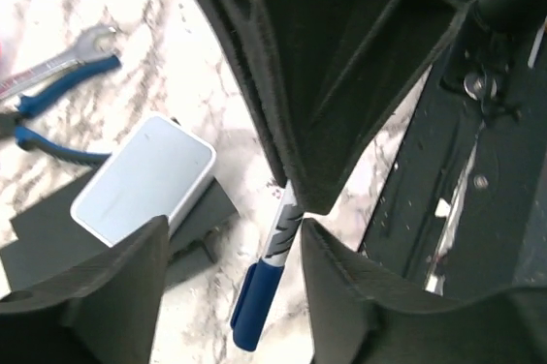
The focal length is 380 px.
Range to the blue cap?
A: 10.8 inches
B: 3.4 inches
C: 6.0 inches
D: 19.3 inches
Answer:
C: 6.0 inches
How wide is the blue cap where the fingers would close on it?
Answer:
0.5 inches
